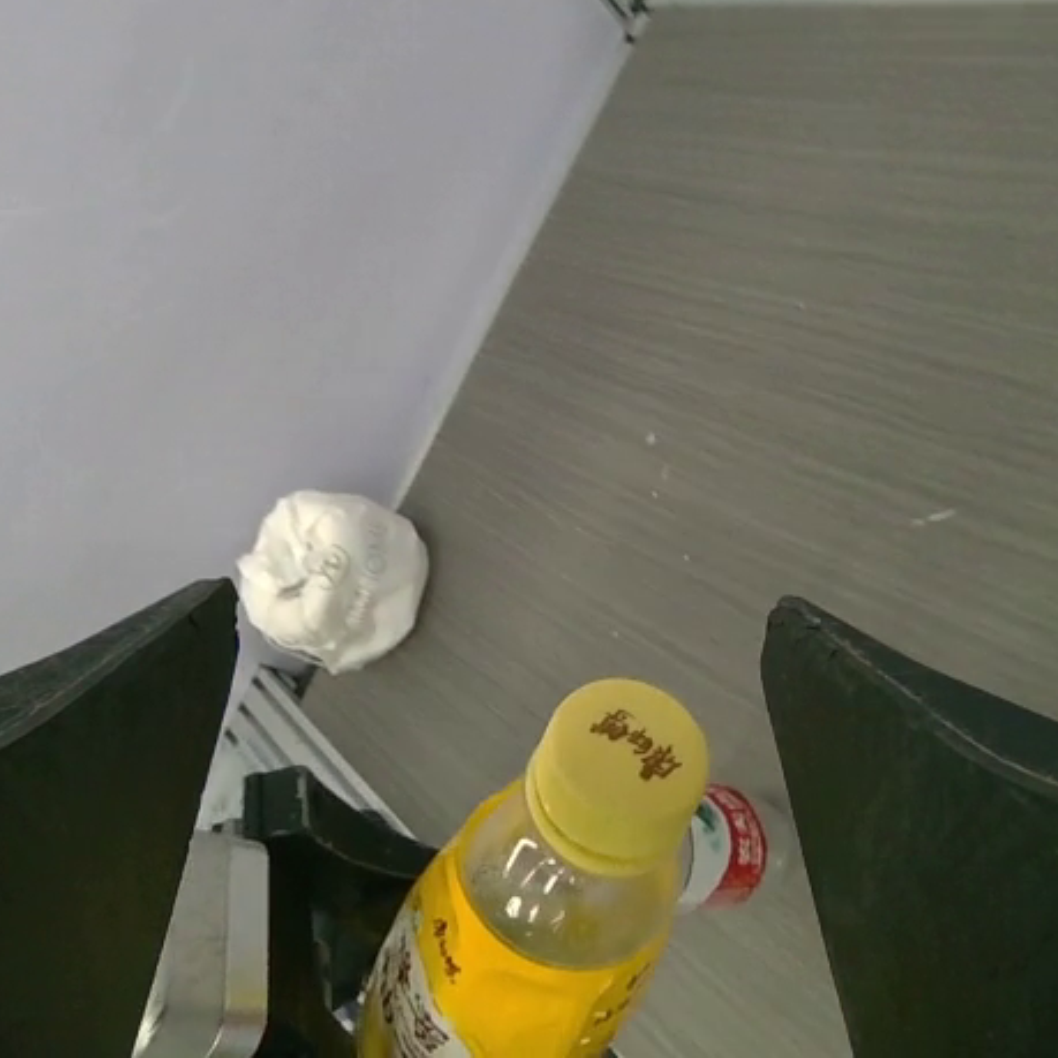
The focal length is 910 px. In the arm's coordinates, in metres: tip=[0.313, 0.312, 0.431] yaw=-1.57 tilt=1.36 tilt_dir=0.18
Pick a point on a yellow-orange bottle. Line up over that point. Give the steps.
Yellow-orange bottle: at (524, 943)
Spot straight below the gripper: (1032, 808)
Error right in the image ≈ -0.029 m
Error up in the image ≈ -0.052 m
Image right, in the arm's axes = (cos(yaw), sin(yaw)) = (cos(-1.57), sin(-1.57)) = (0.001, -1.000)
Image up, in the arm's axes = (-sin(yaw), cos(yaw)) = (1.000, 0.001)
Move = error right × image right + error up × image up = -0.029 × (0.001, -1.000) + (-0.052) × (1.000, 0.001) = (-0.052, 0.029) m
Goal = tip + move = (0.313, 0.312) + (-0.052, 0.029) = (0.261, 0.341) m
Distance to move = √((-0.052)² + 0.029²) = 0.060 m
Lined up already (within 0.02 m)? 0.060 ≥ 0.02, so no
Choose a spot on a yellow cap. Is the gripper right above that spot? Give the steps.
Yellow cap: at (616, 768)
Spot straight below the gripper: (1032, 808)
Error right in the image ≈ 0.005 m (measured parallel to the ground, though from here the point appears left of the landing spot)
Error up in the image ≈ -0.022 m (measured parallel to the ground, though from here the point appears above the landing spot)
Image right, in the arm's axes = (cos(yaw), sin(yaw)) = (cos(-1.57), sin(-1.57)) = (0.001, -1.000)
Image up, in the arm's axes = (-sin(yaw), cos(yaw)) = (1.000, 0.001)
Move = error right × image right + error up × image up = 0.005 × (0.001, -1.000) + (-0.022) × (1.000, 0.001) = (-0.022, -0.005) m
Goal = tip + move = (0.313, 0.312) + (-0.022, -0.005) = (0.291, 0.307) m
Distance to move = √((-0.022)² + (-0.005)²) = 0.023 m
Lined up (within 0.02 m)? 0.023 ≥ 0.02, so no
